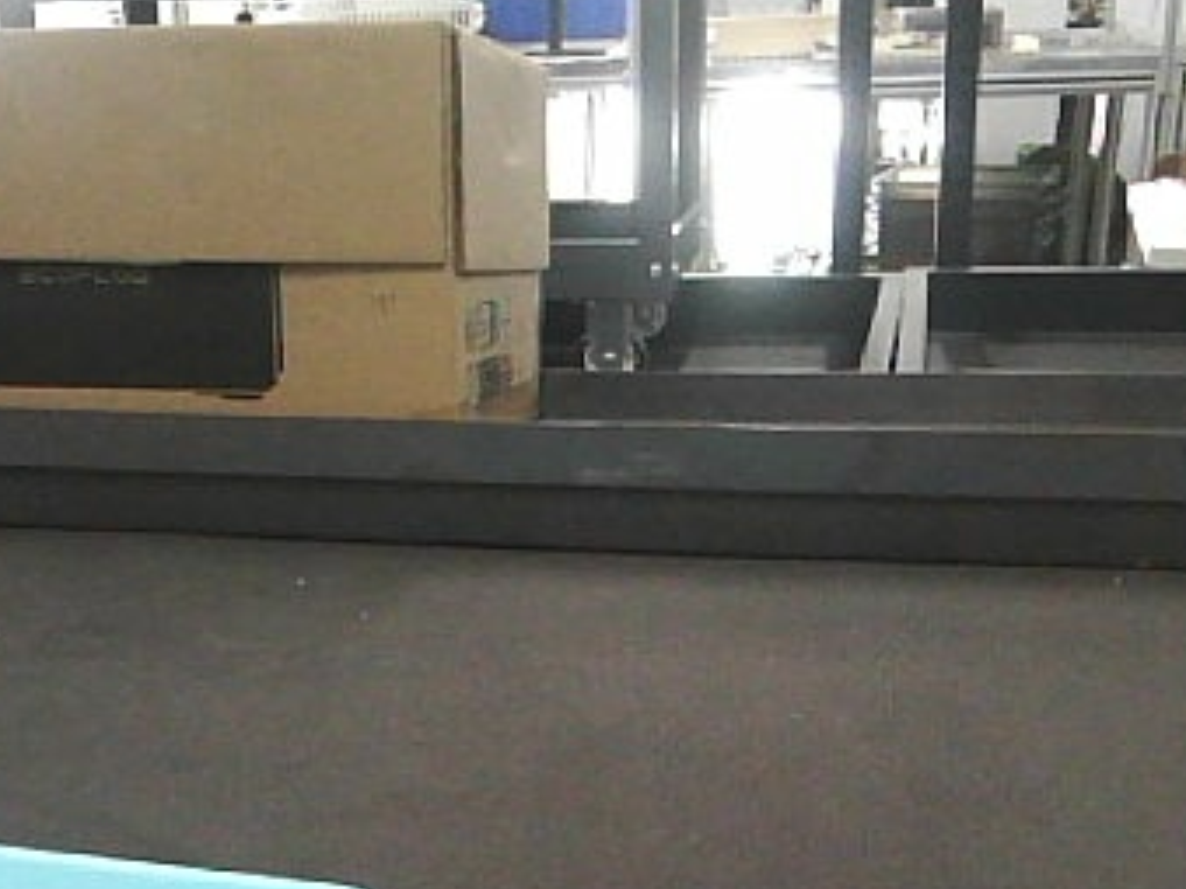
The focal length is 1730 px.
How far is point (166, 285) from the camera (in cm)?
106.0
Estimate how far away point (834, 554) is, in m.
0.995
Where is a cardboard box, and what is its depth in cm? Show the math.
Pixel: (71, 218)
Edges: (127, 29), (127, 407)
Size in the image = 407 - 29 = 378 px
True size ≈ 22.2 cm
Distance from the camera = focal length × true size / size in the image = 1730 × 22.2 / 378 = 101.6 cm
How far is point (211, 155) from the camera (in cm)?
102.5
